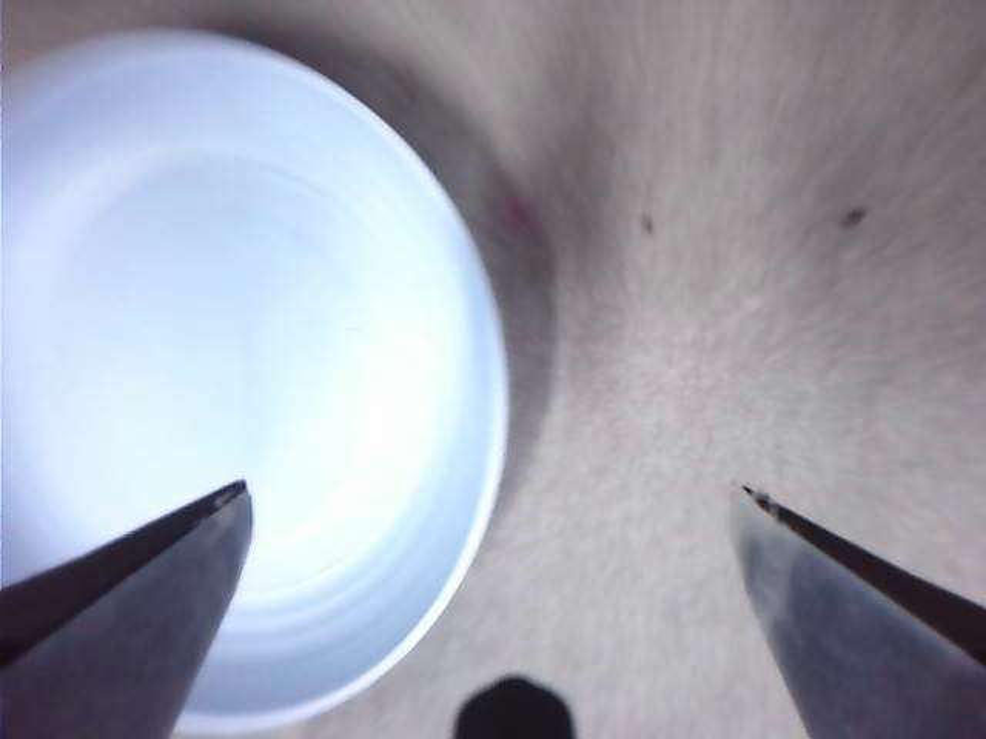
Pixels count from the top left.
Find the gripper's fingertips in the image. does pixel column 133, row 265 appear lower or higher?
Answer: higher
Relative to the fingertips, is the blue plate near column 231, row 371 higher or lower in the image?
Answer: higher
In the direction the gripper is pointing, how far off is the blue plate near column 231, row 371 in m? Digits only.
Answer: 0.094
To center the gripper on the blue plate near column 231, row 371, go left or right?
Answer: left
